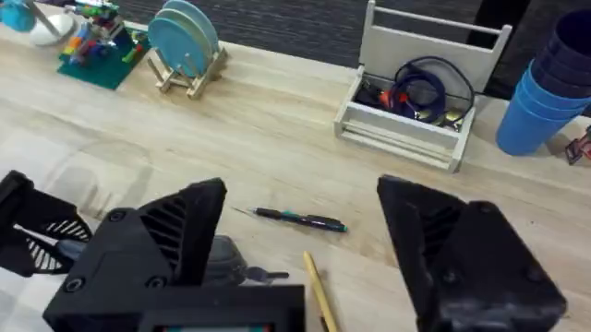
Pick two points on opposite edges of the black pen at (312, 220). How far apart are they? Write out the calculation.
True size ≈ 13.5 cm
Edge pixels: (253, 210), (347, 227)
Apparent size = √((347 - 253)² + (227 - 210)²) = 96 px
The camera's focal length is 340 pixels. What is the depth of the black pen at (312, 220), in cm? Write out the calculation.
Depth = focal length · true size / apparent size = 340 · 13.5 / 96 = 47.8 cm
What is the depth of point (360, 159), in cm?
51.7
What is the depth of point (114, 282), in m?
0.110
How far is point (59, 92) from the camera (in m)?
0.675
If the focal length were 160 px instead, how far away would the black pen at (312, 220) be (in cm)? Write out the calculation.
Depth = focal length · true size / apparent size = 160 · 13.5 / 96 = 22.5 cm
